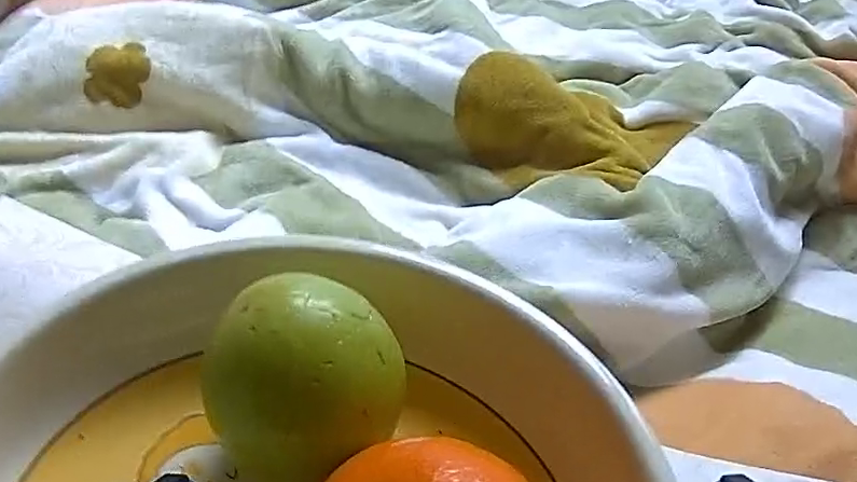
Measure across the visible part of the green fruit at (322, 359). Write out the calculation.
True size ≈ 5.1 cm
Endpoints: (215, 435), (383, 317)
Size in the image = sqrt((383 - 215)^2 + (435 - 317)^2) = 205 px
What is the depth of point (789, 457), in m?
0.376
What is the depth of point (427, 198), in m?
0.569
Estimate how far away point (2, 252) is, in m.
0.271
